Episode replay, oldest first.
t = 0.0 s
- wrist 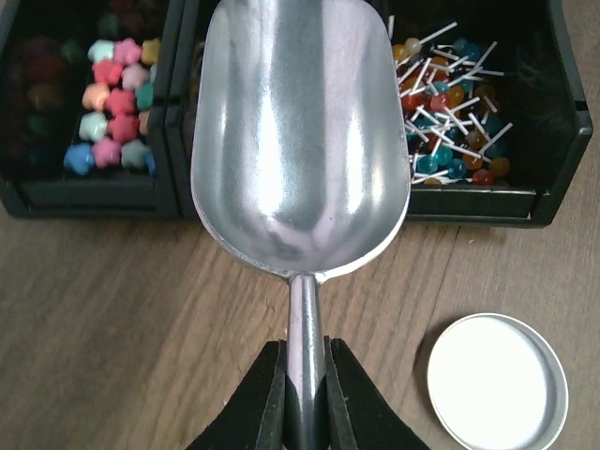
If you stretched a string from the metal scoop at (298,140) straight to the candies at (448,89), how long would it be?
roughly 0.222 meters

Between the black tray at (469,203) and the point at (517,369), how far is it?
roughly 0.112 meters

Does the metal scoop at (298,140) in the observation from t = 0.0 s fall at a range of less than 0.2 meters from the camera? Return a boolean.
true

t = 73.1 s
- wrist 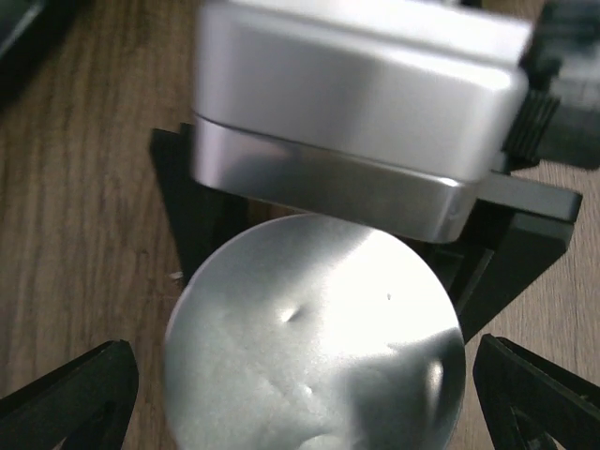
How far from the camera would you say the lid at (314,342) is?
roughly 0.096 meters

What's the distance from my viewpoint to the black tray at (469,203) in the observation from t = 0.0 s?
roughly 0.233 meters

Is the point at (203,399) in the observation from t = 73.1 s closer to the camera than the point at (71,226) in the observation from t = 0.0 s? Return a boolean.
true

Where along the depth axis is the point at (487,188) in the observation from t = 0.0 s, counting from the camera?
roughly 0.230 meters

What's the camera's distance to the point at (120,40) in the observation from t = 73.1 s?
roughly 0.185 meters

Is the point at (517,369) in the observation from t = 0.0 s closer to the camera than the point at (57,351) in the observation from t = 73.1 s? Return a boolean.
false

